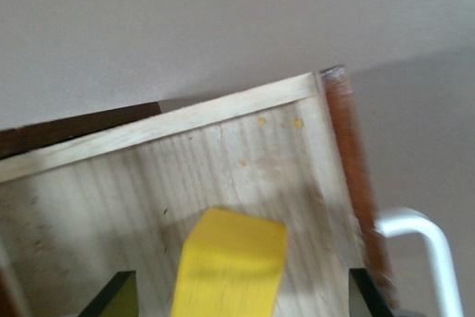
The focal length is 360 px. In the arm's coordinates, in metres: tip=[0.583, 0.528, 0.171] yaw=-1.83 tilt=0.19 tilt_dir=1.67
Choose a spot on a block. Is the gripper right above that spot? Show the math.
Block: pixel (230, 278)
Spot straight below the gripper: (244, 276)
Error right in the picture: about -0.002 m
Error up in the picture: about 0.008 m
Picture right, in the arm's axes = (cos(yaw), sin(yaw)) = (cos(-1.83), sin(-1.83)) = (-0.256, -0.967)
Picture up, in the arm's axes = (-sin(yaw), cos(yaw)) = (0.967, -0.256)
Move = error right * picture right + error up * picture up = -0.002 * (-0.256, -0.967) + 0.008 * (0.967, -0.256) = (0.008, 0.000) m
New position = tip + move = (0.583, 0.528) + (0.008, 0.000) = (0.591, 0.528) m
Length of the move = sqrt(0.008^2 + 0.000^2) = 0.008 m
Lined up (within 0.02 m)? 0.008 < 0.02, so yes
